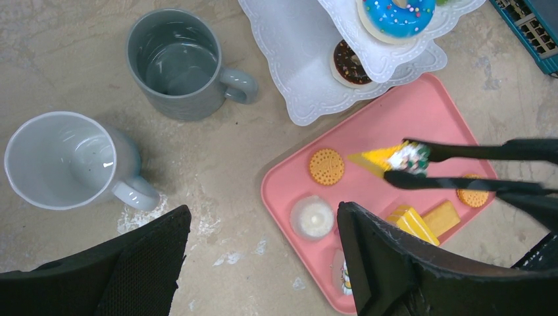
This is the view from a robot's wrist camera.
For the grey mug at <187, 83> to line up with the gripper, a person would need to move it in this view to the right.
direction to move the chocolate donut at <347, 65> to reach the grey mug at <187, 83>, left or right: left
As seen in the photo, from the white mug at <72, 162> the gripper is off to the right.
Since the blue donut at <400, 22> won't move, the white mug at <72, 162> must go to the right in the image to meet it.
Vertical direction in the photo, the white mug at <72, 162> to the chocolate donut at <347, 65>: up.
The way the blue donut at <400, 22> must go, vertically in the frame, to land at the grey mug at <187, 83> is down.
